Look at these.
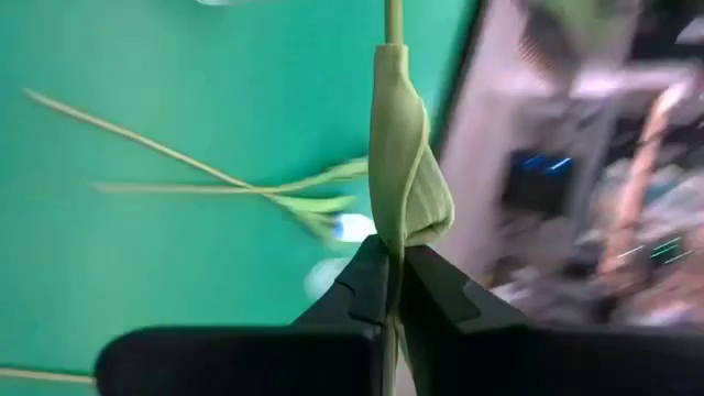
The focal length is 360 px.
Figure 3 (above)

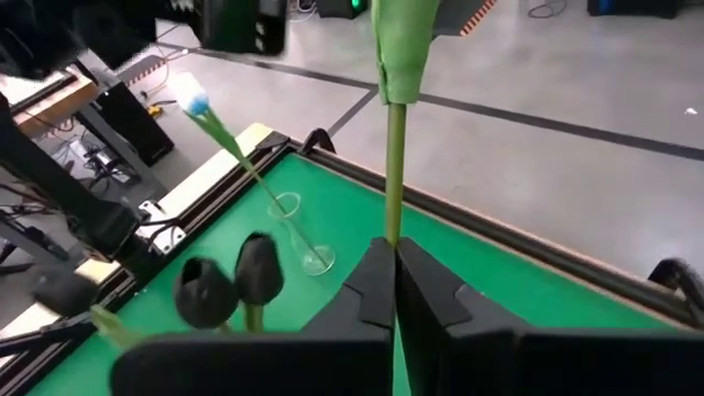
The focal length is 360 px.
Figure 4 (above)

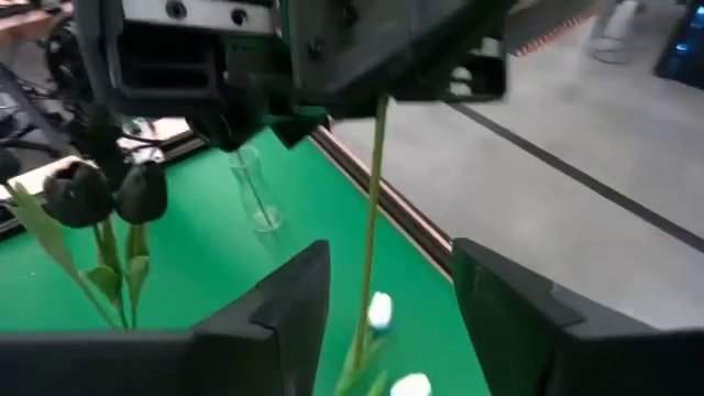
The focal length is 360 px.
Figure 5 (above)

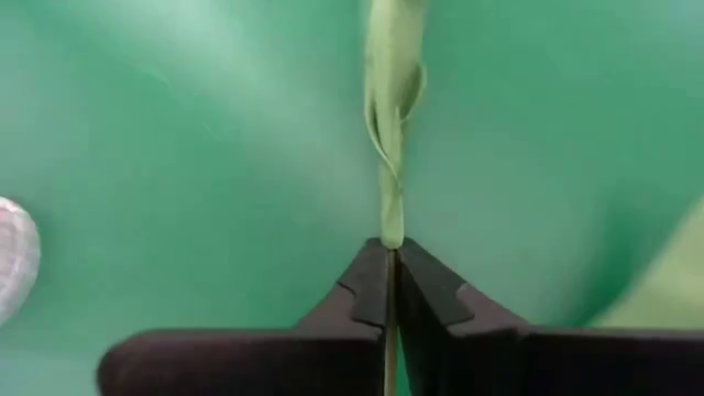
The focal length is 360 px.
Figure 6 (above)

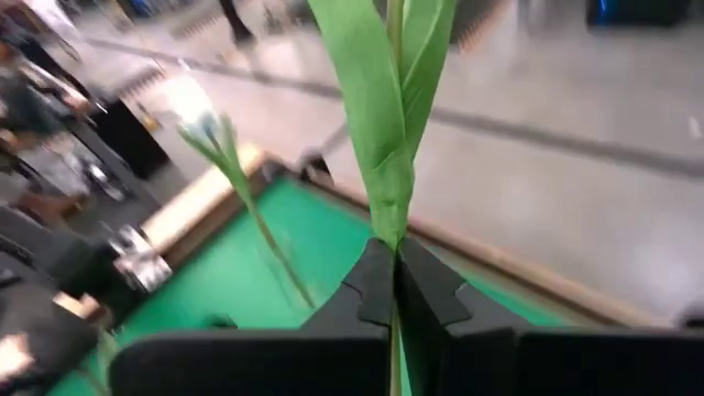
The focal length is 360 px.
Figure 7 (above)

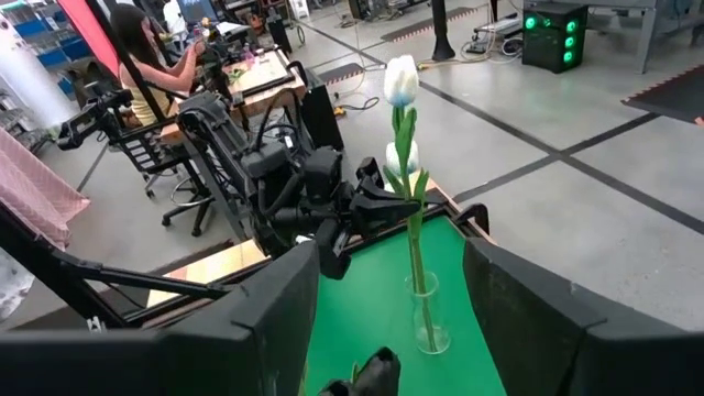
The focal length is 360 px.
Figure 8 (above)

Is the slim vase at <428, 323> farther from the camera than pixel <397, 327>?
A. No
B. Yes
A.
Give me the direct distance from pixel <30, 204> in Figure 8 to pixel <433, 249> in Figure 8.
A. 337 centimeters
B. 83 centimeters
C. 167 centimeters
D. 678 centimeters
A.
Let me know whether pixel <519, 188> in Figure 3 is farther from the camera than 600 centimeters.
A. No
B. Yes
A.
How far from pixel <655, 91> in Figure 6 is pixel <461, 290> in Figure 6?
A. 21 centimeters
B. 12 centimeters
B.
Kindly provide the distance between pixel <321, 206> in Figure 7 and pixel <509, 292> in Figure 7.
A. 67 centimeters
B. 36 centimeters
B.
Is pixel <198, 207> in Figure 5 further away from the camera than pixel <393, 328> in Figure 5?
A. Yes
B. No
A.
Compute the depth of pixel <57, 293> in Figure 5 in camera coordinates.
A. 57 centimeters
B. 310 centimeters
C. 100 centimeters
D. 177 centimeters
A.
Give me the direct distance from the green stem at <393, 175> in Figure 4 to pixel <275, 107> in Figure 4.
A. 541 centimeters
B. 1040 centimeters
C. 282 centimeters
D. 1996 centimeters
C.
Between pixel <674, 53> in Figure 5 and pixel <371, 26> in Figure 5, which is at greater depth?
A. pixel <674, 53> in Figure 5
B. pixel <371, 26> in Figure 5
A.
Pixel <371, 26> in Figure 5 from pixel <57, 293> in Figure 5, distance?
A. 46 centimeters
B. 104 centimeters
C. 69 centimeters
C.
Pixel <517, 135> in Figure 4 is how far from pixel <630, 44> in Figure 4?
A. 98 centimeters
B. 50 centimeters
A.
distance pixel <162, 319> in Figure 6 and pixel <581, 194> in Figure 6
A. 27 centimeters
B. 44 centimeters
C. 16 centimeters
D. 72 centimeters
C.
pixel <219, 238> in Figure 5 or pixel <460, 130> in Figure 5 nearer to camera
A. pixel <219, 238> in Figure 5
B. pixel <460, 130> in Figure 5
A.
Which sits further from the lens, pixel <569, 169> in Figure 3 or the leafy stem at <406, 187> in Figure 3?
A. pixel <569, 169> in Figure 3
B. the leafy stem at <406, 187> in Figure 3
A.
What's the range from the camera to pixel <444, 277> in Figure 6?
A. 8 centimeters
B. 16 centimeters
A.
